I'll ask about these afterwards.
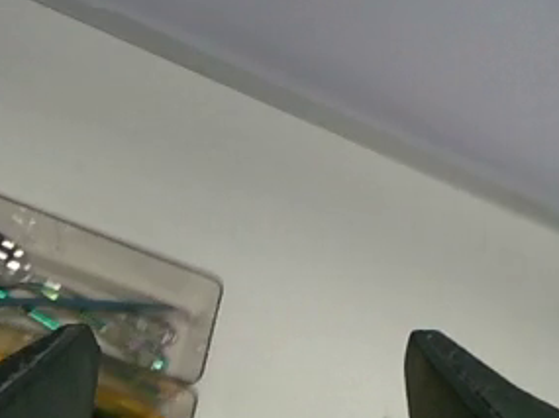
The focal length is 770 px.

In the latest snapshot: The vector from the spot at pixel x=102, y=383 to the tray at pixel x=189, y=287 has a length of 4 in.
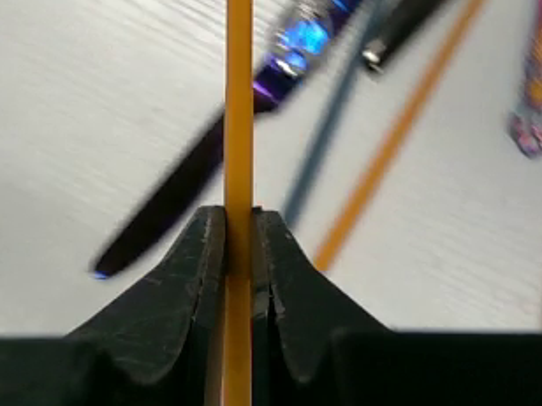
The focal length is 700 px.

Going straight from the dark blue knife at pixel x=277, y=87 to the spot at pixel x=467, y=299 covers 5 in.
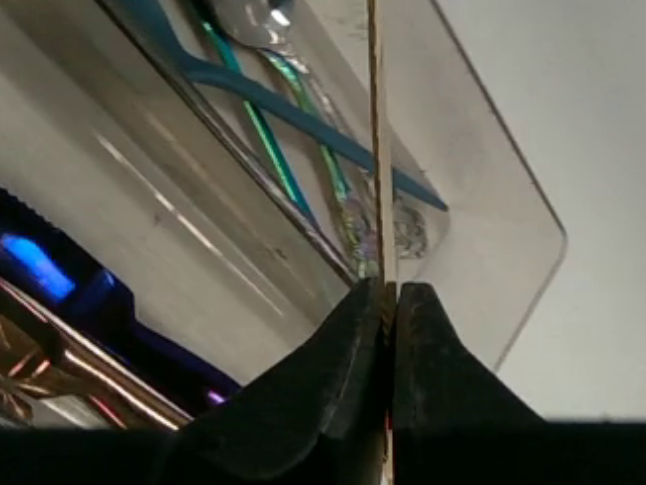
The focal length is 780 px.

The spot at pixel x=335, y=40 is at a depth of 11 in.
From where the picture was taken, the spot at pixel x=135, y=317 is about 10 in away.
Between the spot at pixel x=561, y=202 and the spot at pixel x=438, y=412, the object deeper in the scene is the spot at pixel x=561, y=202.
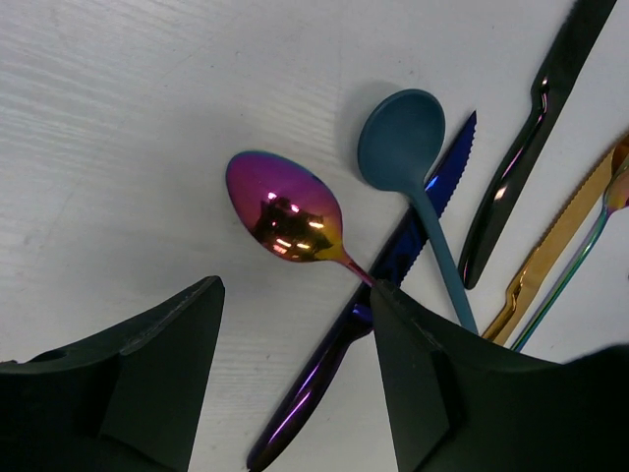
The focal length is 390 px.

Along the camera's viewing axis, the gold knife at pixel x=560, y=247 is 9 in out.
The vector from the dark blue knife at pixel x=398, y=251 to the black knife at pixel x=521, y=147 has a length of 3 in.
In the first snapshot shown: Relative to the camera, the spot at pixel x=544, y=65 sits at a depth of 25 in.
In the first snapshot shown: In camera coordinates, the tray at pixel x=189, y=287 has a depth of 23 in.
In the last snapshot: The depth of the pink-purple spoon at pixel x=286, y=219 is 6 in.
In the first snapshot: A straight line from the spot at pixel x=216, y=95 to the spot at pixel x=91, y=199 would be 6 in long.
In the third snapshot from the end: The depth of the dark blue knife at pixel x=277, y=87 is 11 in.
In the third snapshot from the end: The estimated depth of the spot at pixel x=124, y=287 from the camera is 12 in.
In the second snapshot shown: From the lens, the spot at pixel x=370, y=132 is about 11 in away.
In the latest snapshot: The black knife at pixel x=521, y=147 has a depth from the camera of 7 in.
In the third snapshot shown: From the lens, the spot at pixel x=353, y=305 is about 5 in away.
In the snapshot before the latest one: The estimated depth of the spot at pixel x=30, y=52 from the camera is 8 in.
